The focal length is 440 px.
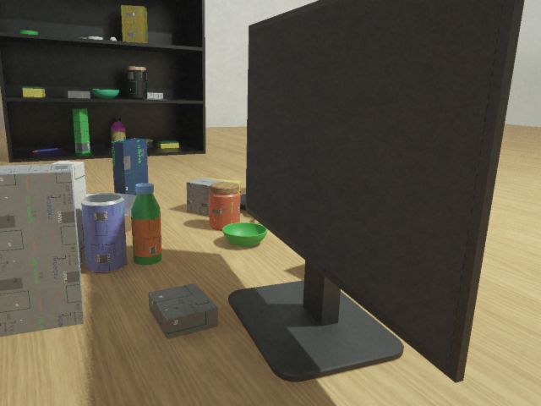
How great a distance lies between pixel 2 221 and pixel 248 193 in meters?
0.38

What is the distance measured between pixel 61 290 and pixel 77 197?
8.88 inches

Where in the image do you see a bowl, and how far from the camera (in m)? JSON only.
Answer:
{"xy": [244, 231], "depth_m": 0.927}

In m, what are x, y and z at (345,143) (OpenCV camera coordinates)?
(0.079, -0.063, 0.468)

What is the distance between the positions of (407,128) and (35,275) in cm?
46.2

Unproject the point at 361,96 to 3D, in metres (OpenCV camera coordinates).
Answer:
(0.090, -0.105, 0.435)

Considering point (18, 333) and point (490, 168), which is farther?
point (18, 333)

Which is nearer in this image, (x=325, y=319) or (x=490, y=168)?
(x=490, y=168)

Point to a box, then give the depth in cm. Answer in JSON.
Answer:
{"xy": [183, 310], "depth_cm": 56.3}

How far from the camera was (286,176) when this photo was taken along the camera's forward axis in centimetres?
61.6

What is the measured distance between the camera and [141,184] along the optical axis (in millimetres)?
760

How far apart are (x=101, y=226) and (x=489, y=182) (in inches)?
23.02

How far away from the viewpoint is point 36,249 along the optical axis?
53.3 centimetres

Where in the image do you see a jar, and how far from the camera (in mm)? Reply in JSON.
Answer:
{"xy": [224, 205], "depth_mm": 948}

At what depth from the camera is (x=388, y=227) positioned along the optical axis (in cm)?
40.8

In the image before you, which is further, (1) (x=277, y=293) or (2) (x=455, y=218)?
(1) (x=277, y=293)

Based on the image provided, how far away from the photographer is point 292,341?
0.53m

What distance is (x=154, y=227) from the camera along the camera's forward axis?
2.501ft

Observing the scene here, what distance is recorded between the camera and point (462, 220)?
1.063 ft

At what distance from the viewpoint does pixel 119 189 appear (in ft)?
3.66
